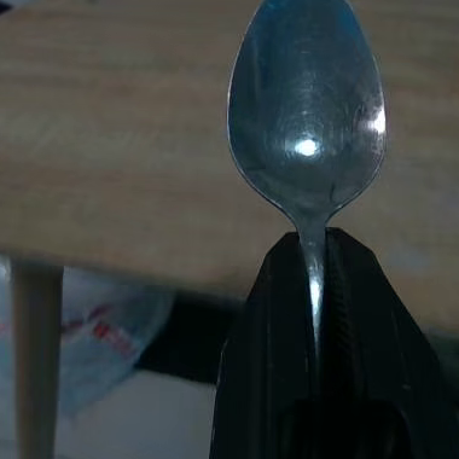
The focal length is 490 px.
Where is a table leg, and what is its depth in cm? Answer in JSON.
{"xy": [36, 284], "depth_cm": 42.8}
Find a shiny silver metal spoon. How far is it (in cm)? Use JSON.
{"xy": [306, 118], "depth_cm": 11.9}
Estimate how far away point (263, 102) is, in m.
0.121
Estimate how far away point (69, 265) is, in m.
0.229
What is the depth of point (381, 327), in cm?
7.3
